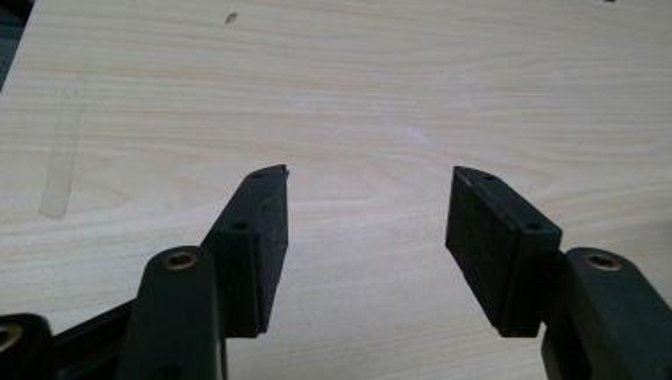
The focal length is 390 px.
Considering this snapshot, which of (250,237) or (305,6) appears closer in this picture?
(250,237)

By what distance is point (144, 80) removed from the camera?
0.216m

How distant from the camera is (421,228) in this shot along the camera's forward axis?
0.644 ft

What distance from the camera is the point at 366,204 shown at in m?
0.198

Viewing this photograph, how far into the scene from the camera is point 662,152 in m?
0.289

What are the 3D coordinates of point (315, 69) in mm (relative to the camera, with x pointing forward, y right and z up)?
(253, -13, 78)

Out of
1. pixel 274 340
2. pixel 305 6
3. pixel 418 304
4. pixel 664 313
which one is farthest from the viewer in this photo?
pixel 305 6

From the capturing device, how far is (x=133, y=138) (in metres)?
0.191

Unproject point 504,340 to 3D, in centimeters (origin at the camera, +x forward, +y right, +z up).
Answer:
(17.0, 7.7, -6.8)

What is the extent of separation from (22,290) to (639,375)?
181mm

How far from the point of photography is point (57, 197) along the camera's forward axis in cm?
16.5

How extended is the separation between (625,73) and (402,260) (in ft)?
1.068

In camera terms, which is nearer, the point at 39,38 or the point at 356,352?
the point at 356,352

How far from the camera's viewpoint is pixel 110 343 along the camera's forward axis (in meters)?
0.068

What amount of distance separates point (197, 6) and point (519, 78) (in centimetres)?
24.6

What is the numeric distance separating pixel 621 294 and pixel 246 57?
0.234 meters

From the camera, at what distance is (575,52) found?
1.160 feet

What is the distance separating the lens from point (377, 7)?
31.8 centimetres

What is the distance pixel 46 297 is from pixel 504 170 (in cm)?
23.7

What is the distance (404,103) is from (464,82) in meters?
0.063

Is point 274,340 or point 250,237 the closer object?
point 250,237

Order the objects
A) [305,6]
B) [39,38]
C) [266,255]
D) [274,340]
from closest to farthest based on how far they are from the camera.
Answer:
[266,255]
[274,340]
[39,38]
[305,6]

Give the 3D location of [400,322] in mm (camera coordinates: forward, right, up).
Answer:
(165, 28, -58)
